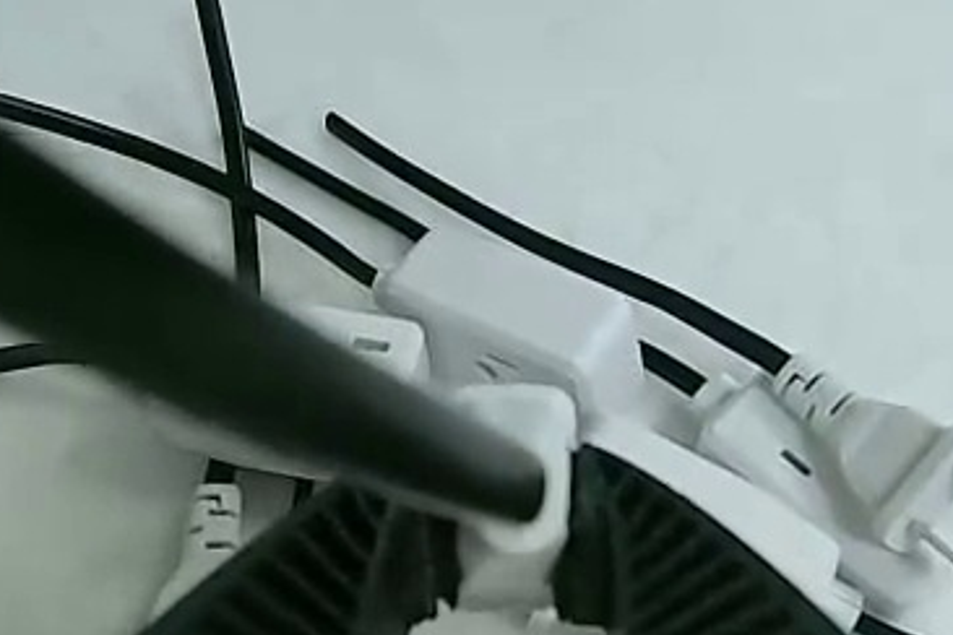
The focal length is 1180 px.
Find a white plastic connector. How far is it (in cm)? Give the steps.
Pixel: (506, 316)
Edge pixels: (375, 287), (638, 353)
Span in pixels = sqrt((638 - 375)^2 + (353 - 287)^2) = 271 px
True span: about 5.4 cm
Depth = focal length * true span / span in pixels = 1180 * 5.4 / 271 = 23.5 cm
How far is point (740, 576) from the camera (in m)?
0.11
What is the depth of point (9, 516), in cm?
23.6
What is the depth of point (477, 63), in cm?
30.8
